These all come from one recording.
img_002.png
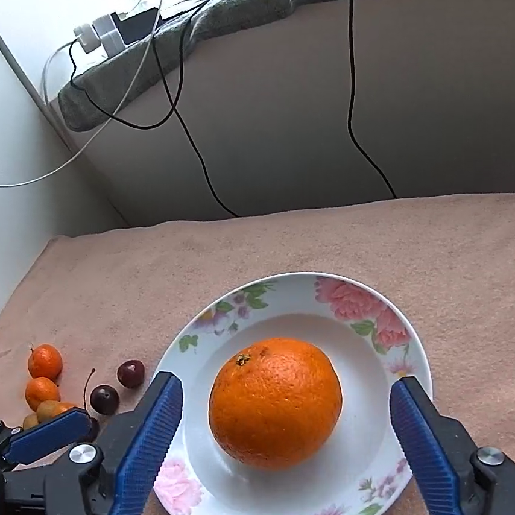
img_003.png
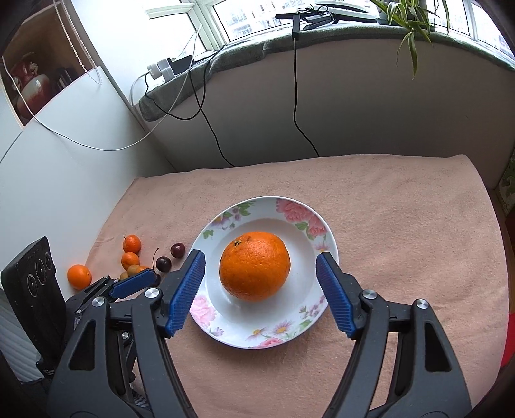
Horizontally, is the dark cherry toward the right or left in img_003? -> Left
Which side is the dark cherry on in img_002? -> Left
